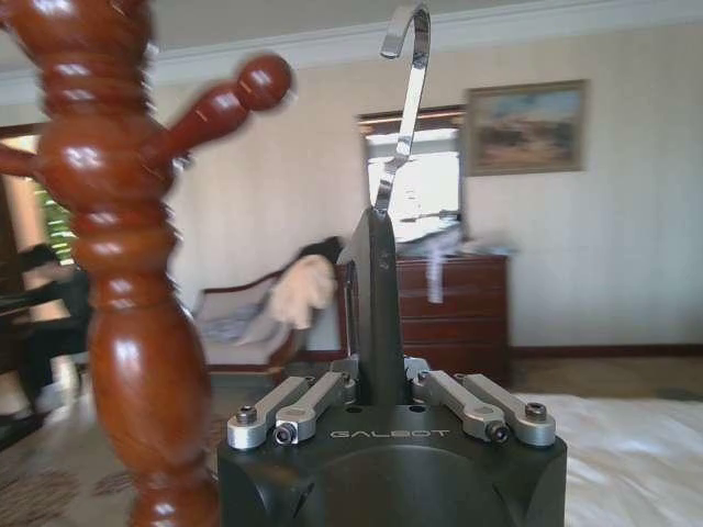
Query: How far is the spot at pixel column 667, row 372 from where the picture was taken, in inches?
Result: ~115.6 inches
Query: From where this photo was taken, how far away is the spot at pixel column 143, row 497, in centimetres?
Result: ~31.9 centimetres
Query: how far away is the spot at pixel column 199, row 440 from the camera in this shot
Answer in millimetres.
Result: ~321 millimetres
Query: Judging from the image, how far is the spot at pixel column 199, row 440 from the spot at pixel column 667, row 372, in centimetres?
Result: ~350.8 centimetres
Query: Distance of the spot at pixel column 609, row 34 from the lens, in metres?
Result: ~2.904 metres
